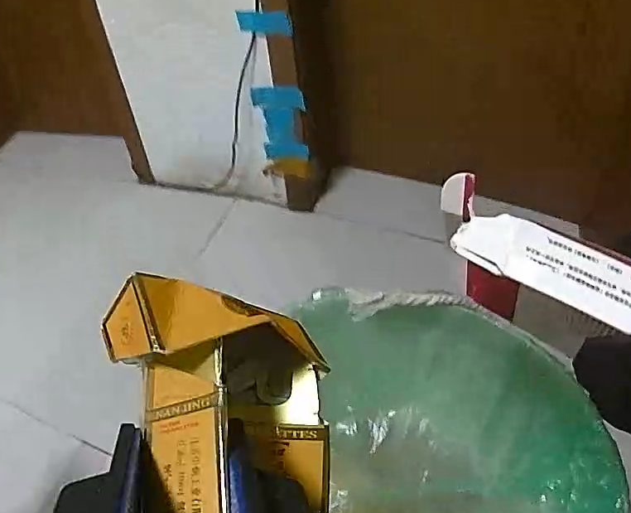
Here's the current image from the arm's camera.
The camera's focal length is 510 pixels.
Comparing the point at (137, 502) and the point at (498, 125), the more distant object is the point at (498, 125).
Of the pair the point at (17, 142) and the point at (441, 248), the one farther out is the point at (17, 142).
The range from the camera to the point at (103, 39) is 1.17 m.
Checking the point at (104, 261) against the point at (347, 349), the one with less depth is the point at (347, 349).
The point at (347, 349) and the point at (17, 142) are 2.03 m apart.
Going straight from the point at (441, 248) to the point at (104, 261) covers 0.91 m.
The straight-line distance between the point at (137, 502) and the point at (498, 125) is 1.36 m.
